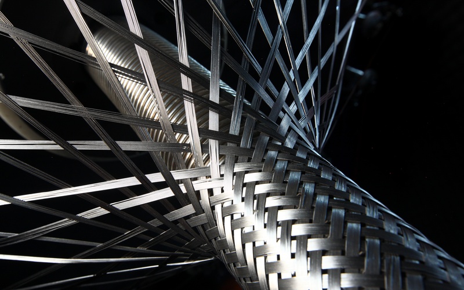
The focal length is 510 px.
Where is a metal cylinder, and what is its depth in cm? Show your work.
Pixel: (142, 91)
Endpoints: (97, 30), (222, 160)
Span in pixels = sqrt((222 - 97)^2 + (160 - 30)^2) = 180 px
True span: about 11.0 cm
Distance from the camera = focal length * true span / span in pixels = 510 * 11.0 / 180 = 31.2 cm
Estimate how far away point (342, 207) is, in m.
0.212
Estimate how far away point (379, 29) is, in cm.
39.0
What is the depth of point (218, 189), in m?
0.223
